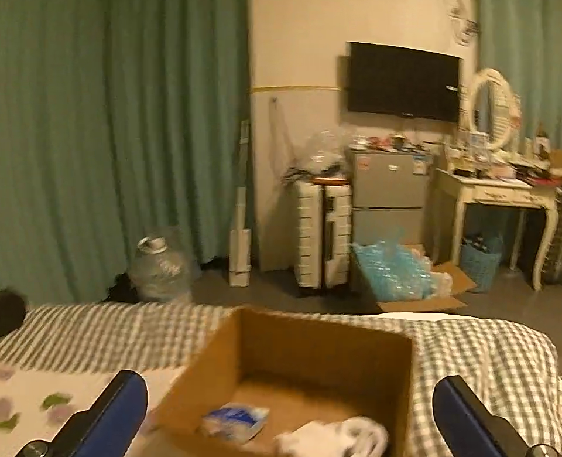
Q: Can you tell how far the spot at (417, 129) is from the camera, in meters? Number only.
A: 2.070
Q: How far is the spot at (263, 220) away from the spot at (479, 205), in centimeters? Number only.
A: 139.4
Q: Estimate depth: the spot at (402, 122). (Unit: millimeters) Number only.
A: 2062
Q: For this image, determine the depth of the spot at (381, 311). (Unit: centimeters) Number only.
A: 150.6
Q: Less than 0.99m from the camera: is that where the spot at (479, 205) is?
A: No.
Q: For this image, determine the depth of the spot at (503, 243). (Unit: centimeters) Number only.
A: 215.8
